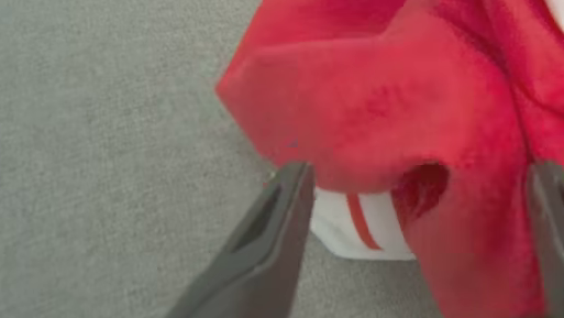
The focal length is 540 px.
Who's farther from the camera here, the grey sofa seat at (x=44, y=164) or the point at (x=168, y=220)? The grey sofa seat at (x=44, y=164)
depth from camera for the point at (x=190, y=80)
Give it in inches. 8.9 in
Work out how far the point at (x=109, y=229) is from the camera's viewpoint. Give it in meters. 0.186 m
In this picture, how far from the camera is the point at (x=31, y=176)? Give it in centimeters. 20.8 cm
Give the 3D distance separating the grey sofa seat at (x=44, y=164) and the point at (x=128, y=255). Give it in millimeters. 55 mm
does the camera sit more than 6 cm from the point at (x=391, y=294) Yes
